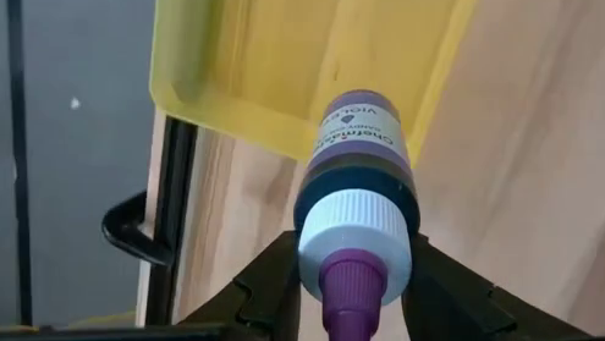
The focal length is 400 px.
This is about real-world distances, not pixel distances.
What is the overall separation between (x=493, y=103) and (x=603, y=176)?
0.285ft

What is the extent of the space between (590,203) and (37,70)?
1.76 meters

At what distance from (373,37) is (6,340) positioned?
0.919ft

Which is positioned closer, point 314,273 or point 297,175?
point 314,273

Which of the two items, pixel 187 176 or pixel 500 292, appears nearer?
pixel 500 292

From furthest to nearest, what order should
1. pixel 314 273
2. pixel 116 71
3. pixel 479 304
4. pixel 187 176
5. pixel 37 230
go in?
pixel 37 230, pixel 116 71, pixel 187 176, pixel 314 273, pixel 479 304

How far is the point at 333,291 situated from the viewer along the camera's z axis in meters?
0.08

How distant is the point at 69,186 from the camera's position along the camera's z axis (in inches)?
64.37

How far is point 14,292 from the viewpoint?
196.6 cm

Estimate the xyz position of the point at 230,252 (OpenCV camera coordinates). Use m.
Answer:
(-0.069, 0.079, 0.382)

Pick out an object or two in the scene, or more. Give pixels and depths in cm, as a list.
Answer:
- food coloring bottle (357, 164): 10.0 cm
- white cap (347, 223): 8.6 cm
- translucent yellow tray (297, 48): 30.8 cm

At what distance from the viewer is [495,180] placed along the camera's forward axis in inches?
10.85

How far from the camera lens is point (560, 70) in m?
0.24

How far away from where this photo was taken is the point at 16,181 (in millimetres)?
1733

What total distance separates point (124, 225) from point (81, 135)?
133.5 cm

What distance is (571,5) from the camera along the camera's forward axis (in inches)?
9.15

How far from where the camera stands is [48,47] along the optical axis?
1.46m

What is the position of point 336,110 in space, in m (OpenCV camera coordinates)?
(0.012, -0.021, 0.142)
